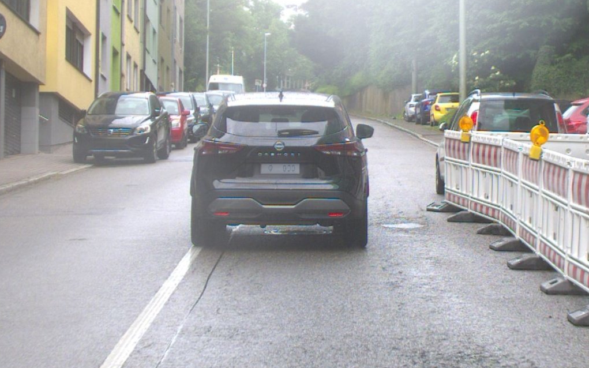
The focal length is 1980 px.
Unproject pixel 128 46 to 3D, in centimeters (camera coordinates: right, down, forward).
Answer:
(-559, -461, 6664)

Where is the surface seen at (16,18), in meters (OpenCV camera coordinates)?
(-5.50, -3.25, 39.02)

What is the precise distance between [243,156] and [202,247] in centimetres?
129

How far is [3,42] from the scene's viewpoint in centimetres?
4252

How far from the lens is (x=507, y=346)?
11976mm

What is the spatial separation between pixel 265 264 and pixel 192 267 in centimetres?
111

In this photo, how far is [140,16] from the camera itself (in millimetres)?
71939

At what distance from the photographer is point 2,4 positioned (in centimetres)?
4115

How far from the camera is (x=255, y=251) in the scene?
19.5 meters

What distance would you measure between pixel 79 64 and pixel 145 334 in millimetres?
40621

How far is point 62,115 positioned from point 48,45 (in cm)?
507

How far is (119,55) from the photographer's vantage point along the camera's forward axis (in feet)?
214

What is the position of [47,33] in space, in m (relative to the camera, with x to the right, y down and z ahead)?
(-5.96, -3.61, 47.55)

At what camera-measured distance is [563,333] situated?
13.5 m

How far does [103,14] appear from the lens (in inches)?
2306

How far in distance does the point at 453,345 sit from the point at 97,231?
430 inches

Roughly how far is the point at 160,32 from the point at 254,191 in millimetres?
60317

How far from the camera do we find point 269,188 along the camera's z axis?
19352 millimetres
